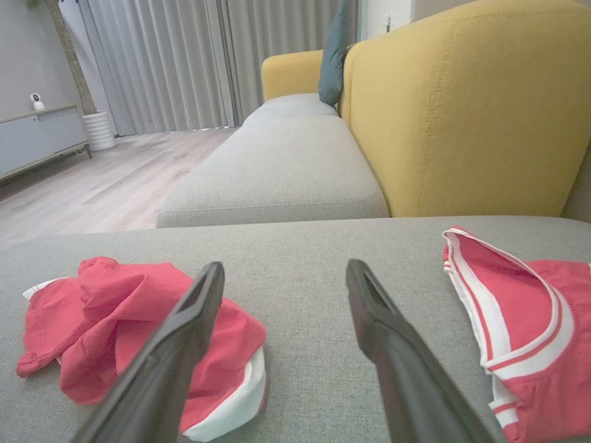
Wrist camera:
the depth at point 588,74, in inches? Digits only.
19.6
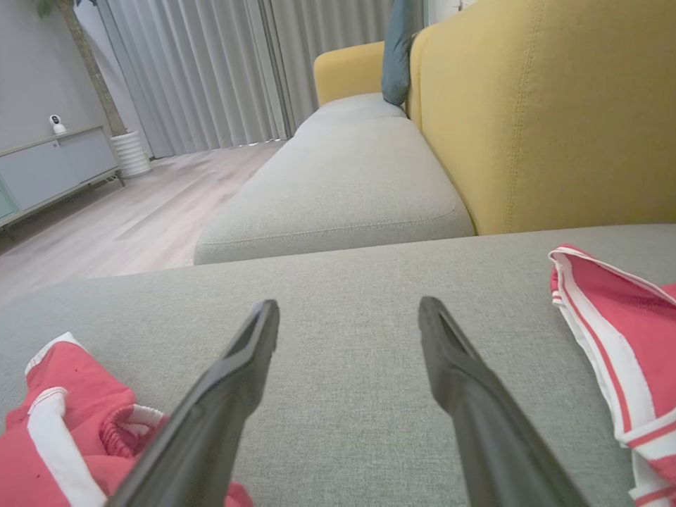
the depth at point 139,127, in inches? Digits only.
156.2
